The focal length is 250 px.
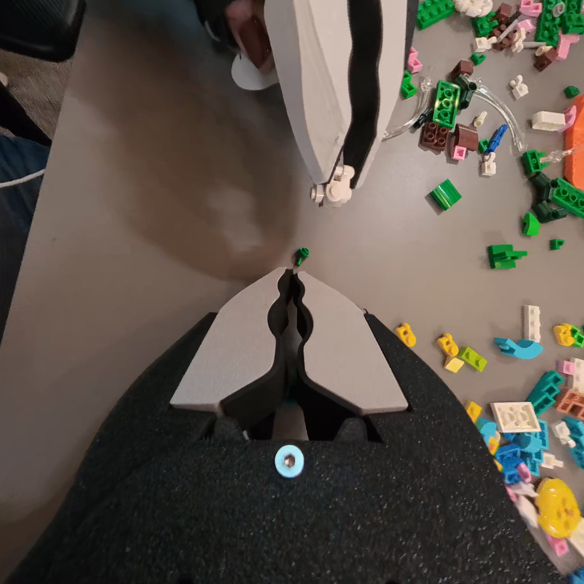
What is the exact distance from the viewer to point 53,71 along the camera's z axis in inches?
32.52

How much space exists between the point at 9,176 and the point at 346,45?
326 mm

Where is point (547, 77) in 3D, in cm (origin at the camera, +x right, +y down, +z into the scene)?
(19.6, -16.5, 18.9)

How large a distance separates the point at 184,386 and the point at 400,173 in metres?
0.175

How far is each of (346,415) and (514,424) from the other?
0.157 m

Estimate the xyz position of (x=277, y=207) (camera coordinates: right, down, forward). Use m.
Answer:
(-0.009, -0.052, 0.150)

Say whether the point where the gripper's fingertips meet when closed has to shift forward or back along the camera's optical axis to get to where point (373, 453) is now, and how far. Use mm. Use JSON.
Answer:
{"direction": "back", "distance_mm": 92}

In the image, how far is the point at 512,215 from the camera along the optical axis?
17.3 centimetres

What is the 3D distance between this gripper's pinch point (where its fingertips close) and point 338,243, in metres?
0.036

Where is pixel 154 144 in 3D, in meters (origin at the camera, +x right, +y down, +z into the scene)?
(-0.081, -0.086, 0.143)

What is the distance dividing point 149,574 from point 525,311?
0.221 m

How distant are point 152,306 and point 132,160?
8.5 cm

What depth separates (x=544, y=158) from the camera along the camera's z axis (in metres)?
0.176

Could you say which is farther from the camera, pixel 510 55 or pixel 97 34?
pixel 510 55

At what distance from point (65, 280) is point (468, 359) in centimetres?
23.6

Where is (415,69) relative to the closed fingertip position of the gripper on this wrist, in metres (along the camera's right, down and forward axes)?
(0.085, -0.144, 0.026)

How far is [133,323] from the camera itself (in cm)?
13.3

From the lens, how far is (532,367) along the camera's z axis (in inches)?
6.41

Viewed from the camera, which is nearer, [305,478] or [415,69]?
[305,478]

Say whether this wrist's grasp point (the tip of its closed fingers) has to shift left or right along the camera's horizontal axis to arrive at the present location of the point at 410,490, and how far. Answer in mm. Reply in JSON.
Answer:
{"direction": "right", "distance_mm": 21}

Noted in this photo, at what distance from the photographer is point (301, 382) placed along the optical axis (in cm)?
7.2

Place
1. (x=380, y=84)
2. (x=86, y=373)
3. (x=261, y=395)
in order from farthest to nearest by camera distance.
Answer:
1. (x=86, y=373)
2. (x=380, y=84)
3. (x=261, y=395)

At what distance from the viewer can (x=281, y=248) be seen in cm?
14.8

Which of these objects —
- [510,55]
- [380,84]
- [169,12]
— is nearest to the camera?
[380,84]

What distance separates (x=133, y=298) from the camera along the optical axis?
0.134m

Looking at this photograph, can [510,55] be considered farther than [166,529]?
Yes

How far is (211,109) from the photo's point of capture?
150 millimetres
